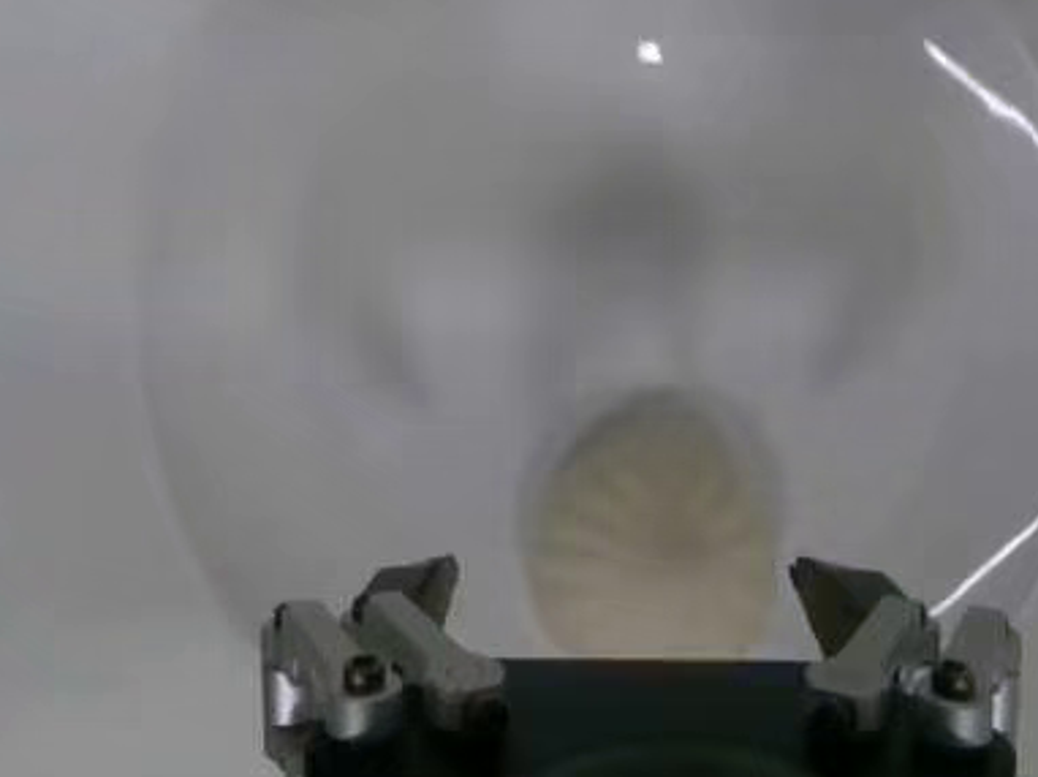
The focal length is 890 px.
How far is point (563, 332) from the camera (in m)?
0.301
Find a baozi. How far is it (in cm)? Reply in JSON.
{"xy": [653, 522], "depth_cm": 29.9}
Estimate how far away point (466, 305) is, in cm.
29.6
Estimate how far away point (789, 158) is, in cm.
31.2
